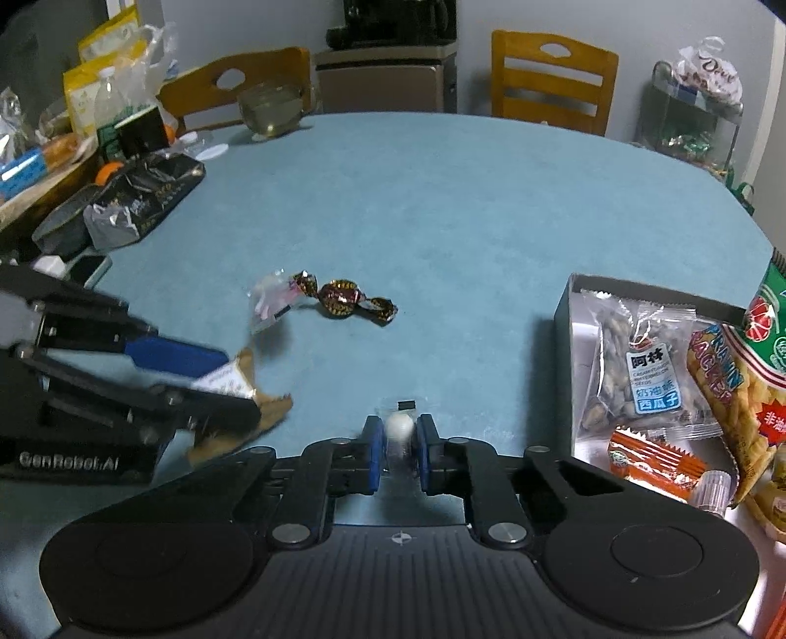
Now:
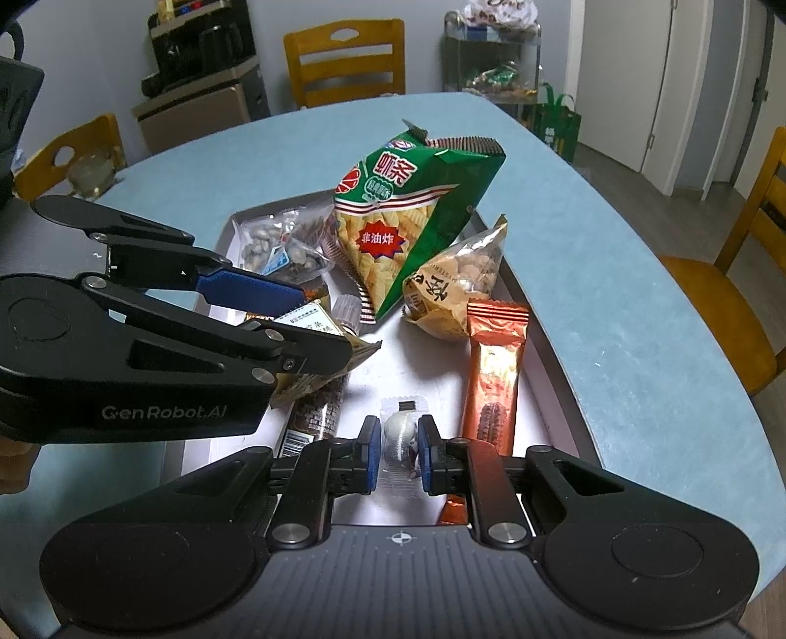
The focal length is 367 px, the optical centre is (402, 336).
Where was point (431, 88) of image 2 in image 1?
[626, 135]
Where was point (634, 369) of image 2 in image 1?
out of view
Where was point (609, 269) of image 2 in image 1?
out of view
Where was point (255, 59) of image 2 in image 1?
[456, 44]
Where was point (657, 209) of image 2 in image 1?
out of view
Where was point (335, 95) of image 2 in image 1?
[533, 110]
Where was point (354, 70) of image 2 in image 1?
[559, 91]
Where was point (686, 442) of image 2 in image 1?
out of view
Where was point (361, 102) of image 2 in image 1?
[611, 144]
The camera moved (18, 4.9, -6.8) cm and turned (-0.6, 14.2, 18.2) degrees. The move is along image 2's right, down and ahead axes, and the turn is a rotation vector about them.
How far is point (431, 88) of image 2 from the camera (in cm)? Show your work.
Same point in image 1: (626, 135)
Lens distortion: too large to triangulate
Depth by eye ≈ 133.9 cm
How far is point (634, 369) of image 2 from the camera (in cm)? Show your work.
Same point in image 1: out of view, so can't triangulate
Depth by eye ≈ 20.2 cm
